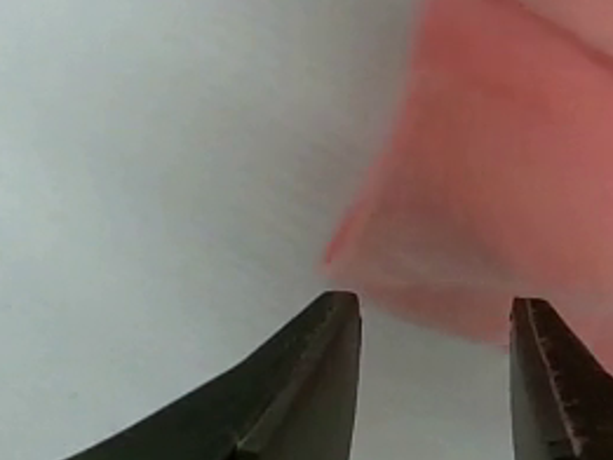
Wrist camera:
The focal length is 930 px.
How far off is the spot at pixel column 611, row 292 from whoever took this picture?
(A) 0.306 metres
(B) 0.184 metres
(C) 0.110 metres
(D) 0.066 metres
B
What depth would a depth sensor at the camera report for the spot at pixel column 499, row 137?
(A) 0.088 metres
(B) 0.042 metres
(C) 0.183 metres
C
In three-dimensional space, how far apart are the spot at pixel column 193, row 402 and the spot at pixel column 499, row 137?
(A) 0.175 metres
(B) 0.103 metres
B
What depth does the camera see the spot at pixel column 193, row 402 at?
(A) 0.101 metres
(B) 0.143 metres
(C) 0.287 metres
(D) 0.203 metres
A
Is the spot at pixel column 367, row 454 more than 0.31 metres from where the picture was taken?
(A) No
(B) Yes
A
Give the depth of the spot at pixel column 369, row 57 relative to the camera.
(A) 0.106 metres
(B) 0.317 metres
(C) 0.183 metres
C
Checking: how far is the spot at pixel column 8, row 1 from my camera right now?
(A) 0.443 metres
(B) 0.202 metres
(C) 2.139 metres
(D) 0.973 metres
B
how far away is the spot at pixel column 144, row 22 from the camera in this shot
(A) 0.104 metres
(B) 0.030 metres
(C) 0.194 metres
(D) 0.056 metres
C
